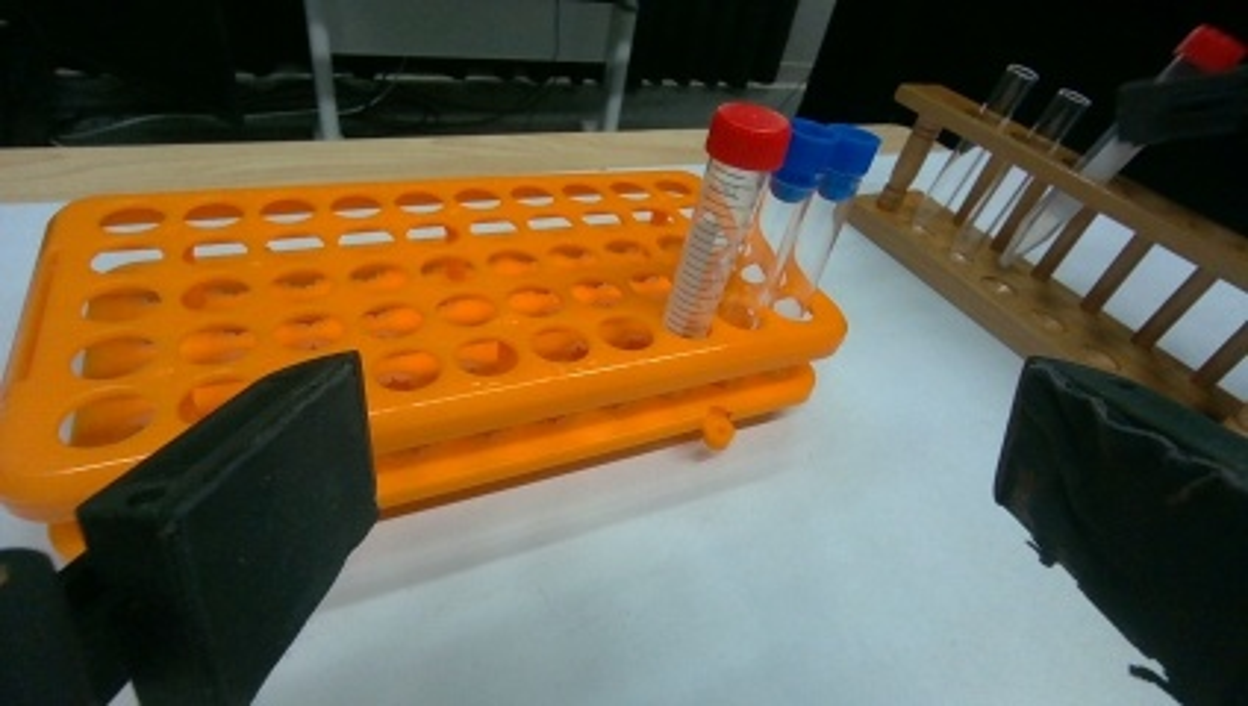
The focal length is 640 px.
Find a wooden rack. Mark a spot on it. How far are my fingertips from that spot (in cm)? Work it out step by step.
Where the fingertips would meet: pixel (678, 396), depth ≈ 11.4 cm
Wooden rack: pixel (1052, 322), depth ≈ 33.2 cm
Forward = object depth − fingertip depth = 33.2 − 11.4 = 21.8 cm
Right of the fingertips ≈ 21.4 cm
Down from the fingertips ≈ -2.4 cm
Straight-line distance = √(forward² + right² + down²) = √(21.8² + 21.4² + (-2.4)²) = 30.6 cm
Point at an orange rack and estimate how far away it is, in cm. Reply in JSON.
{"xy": [487, 283], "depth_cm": 21.1}
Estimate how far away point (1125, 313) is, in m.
0.377
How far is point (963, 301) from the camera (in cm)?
34.7
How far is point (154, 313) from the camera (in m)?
0.174
